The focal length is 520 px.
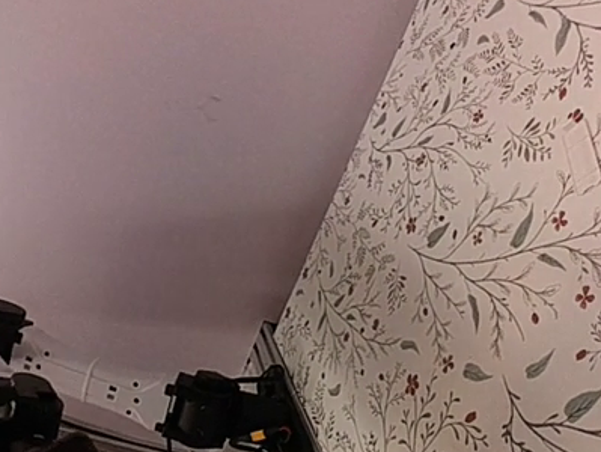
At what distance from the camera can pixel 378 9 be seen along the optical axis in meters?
0.720

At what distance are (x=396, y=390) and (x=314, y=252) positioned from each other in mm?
319

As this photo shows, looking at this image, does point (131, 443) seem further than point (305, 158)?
Yes

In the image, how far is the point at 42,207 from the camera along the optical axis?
690mm

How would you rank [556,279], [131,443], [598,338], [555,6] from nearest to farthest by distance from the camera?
[598,338] → [556,279] → [555,6] → [131,443]

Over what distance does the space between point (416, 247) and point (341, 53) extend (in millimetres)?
368

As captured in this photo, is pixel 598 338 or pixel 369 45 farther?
pixel 369 45

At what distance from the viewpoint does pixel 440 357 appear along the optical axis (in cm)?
39.1

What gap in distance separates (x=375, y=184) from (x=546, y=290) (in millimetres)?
323

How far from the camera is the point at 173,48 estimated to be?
26.58 inches

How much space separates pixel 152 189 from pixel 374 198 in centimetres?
32.3

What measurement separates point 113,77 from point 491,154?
512mm

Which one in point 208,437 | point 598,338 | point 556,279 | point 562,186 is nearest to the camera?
point 598,338

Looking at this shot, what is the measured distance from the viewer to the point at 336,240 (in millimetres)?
667

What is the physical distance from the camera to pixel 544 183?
1.140 ft

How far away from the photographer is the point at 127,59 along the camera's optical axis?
66.4 cm

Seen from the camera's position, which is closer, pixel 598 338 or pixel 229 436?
pixel 598 338

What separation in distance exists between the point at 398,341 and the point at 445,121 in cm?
22.8

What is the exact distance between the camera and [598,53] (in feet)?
1.072

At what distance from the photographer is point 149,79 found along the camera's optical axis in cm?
67.9

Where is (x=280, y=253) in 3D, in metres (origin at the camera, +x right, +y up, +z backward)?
(-0.030, -0.042, -0.783)

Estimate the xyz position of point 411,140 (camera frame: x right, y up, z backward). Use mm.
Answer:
(125, 96, -564)

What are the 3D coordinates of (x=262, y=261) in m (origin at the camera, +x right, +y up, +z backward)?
(-0.057, -0.054, -0.782)
